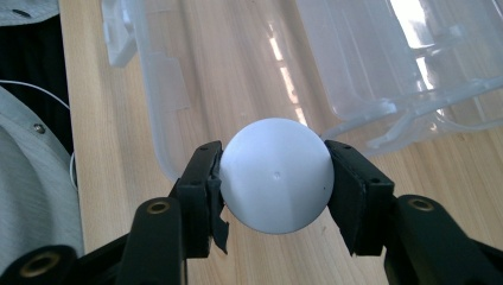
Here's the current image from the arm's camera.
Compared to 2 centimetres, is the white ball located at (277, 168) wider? yes
